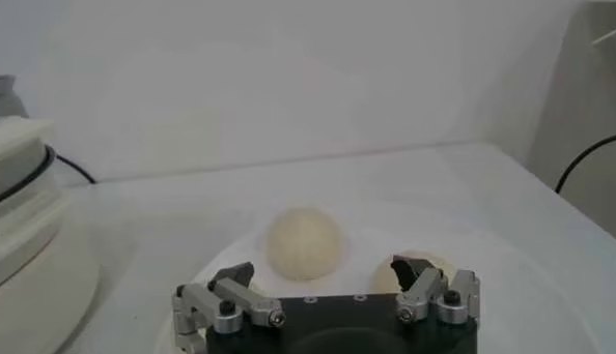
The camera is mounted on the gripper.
Input: closer to camera: the point at (161, 324) or the point at (262, 125)?
Output: The point at (161, 324).
Input: distance from camera to the point at (490, 318) in millimetres?
Output: The point at (490, 318) sits about 292 millimetres away.
Input: Who is nearer to the camera, the point at (536, 315) or the point at (447, 80)?
Output: The point at (536, 315), I think.
Input: The point at (490, 318) to the point at (512, 25), how far in millimetres?
Output: About 449 millimetres.
Input: Could you check if the point at (512, 25) is closer to the camera than 1300 millimetres? True or false?
Output: true
Input: What's the camera's distance to the point at (432, 136) in millimetres?
Output: Looks like 610 millimetres.
Input: Distance of the point at (447, 80) relative to the point at (161, 324) in millimetres?
Output: approx 535 millimetres
